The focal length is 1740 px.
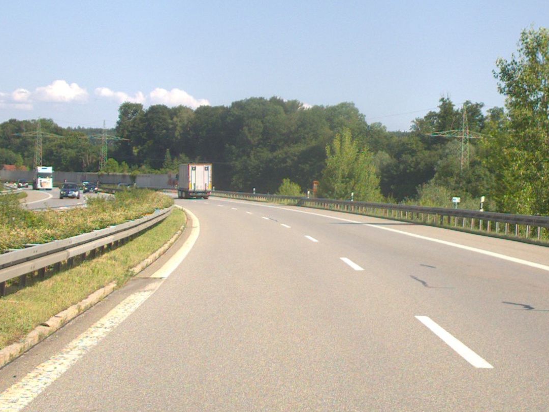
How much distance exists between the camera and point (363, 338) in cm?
1720

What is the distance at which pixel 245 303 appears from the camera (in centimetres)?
2219

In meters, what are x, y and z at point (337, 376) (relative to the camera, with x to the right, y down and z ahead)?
(0.50, 1.35, 13.88)

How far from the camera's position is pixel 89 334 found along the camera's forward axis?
1760 centimetres

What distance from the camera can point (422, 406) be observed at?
11987mm

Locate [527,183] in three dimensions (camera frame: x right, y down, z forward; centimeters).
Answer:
(1117, -97, 7682)

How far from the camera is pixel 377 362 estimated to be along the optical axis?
1501 centimetres

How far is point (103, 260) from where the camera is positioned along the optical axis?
29320 mm

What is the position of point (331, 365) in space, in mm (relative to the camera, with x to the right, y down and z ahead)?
(482, 1331, 14614)

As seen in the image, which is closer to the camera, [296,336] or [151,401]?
[151,401]

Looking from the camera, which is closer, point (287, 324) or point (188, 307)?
point (287, 324)

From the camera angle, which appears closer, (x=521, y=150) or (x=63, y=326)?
(x=63, y=326)

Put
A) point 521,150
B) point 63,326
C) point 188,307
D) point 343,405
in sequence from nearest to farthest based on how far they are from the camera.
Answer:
point 343,405 → point 63,326 → point 188,307 → point 521,150

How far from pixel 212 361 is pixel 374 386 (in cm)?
220

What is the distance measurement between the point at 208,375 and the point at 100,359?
1461 millimetres

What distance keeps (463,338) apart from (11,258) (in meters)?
4.74

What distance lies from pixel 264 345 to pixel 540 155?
5496cm

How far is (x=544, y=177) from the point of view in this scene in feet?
227

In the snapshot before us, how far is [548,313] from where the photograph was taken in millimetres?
20804

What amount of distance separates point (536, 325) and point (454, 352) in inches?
127

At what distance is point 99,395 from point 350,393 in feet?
5.95

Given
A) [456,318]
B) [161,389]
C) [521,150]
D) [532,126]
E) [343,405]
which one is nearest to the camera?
[343,405]

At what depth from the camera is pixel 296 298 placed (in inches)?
916
